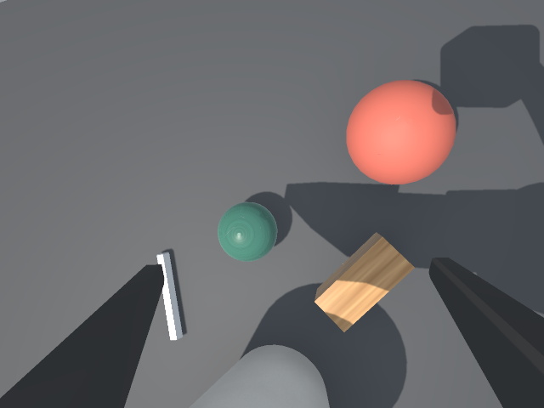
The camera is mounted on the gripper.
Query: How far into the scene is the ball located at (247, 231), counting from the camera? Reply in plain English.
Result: The ball located at (247, 231) lies at roughly 16.8 centimetres from the camera.
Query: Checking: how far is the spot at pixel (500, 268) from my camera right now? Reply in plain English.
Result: The distance between the lens and the spot at pixel (500, 268) is 17.5 centimetres.
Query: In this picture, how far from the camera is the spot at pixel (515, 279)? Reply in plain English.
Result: The range from the camera to the spot at pixel (515, 279) is 17.4 centimetres.
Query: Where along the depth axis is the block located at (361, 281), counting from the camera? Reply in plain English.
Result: The camera depth at the block located at (361, 281) is 16.4 centimetres.
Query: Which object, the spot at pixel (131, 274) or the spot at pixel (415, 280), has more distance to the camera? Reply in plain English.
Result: Depth comparison of the spot at pixel (131, 274) and the spot at pixel (415, 280): the farther is the spot at pixel (131, 274).
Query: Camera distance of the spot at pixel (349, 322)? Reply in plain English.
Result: The estimated depth of the spot at pixel (349, 322) from the camera is 16.6 centimetres.
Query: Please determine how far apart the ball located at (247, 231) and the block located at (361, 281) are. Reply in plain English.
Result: The ball located at (247, 231) and the block located at (361, 281) are 6.4 centimetres apart.
